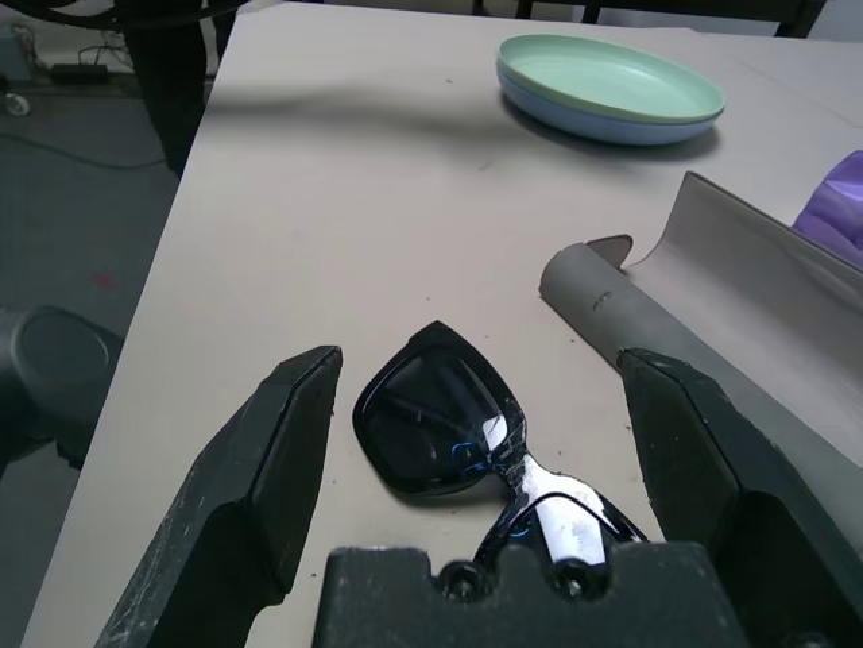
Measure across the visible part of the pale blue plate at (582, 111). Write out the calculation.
Actual size ~ 14.5 cm
Edge pixels: (504, 94), (694, 136)
Apparent size = sqrt((694 - 504)**2 + (136 - 94)**2) = 195 px
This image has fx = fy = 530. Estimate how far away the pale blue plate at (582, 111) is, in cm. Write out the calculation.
Depth = focal length * actual size / apparent size = 530 * 14.5 / 195 = 39.4 cm
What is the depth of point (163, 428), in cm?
17.5
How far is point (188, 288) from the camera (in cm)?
22.7
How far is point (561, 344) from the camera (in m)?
0.230
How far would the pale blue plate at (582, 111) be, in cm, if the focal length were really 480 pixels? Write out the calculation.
Depth = focal length * actual size / apparent size = 480 * 14.5 / 195 = 35.7 cm
